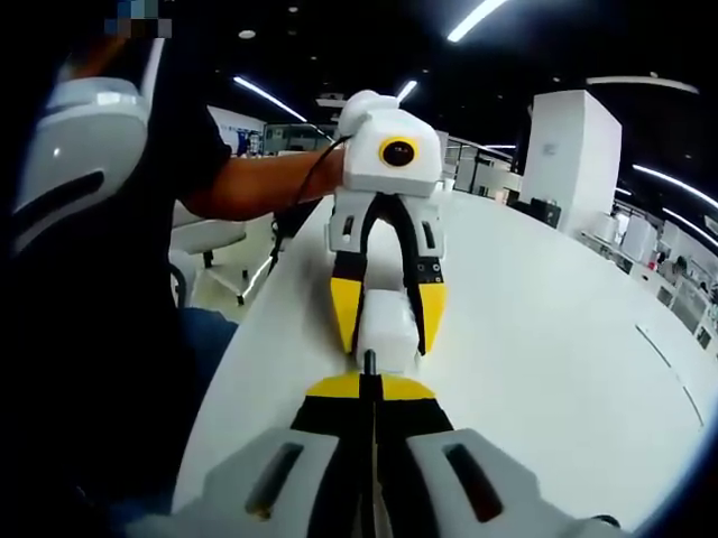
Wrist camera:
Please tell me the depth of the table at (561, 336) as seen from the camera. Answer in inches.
8 inches
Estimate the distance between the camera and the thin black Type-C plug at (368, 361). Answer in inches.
5 inches
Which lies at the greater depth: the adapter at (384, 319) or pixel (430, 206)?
Pixel (430, 206)
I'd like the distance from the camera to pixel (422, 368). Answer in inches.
6 inches
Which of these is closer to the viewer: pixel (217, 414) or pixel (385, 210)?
Pixel (217, 414)
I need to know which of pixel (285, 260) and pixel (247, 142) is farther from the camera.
Pixel (247, 142)
